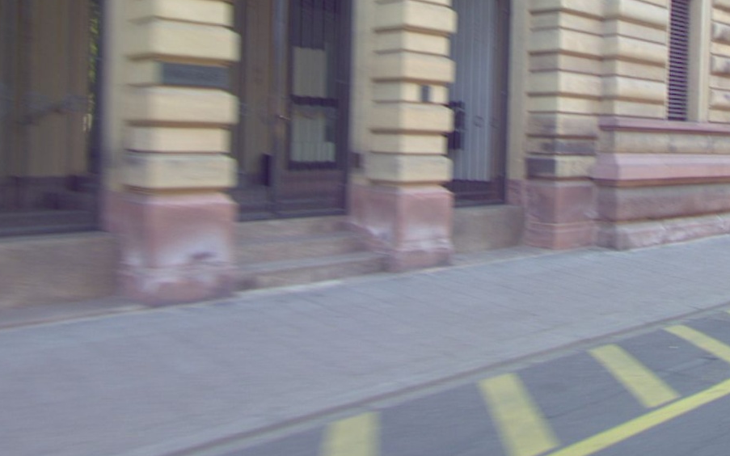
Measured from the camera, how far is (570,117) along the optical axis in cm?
1037

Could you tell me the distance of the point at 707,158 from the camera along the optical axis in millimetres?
12205

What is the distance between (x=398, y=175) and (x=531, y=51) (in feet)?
10.6

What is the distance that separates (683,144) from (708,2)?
2388 millimetres

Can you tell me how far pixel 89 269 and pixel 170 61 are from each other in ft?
5.89

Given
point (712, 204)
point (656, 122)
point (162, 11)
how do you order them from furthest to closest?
point (712, 204), point (656, 122), point (162, 11)

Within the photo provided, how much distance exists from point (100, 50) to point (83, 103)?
0.48m

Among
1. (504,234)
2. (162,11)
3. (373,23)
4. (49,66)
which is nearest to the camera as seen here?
(162,11)

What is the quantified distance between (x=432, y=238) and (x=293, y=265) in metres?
1.78

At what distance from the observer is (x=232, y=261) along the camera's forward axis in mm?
7254

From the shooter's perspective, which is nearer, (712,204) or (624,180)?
(624,180)

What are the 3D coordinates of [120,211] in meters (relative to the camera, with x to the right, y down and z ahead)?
(-2.10, -0.15, 7.13)

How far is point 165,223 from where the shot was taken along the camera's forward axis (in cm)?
684

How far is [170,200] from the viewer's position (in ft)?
22.4

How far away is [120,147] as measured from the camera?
7117 mm

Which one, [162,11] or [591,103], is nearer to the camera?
[162,11]

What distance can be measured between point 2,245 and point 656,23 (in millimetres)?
9006

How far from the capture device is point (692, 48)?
40.9ft

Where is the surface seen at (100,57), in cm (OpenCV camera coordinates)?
(-231, -145, 715)

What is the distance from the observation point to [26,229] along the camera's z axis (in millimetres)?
6964

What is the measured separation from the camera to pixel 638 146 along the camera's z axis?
1105 centimetres

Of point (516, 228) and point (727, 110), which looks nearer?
point (516, 228)

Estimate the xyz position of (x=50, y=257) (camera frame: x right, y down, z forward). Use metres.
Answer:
(-2.51, 0.21, 6.71)
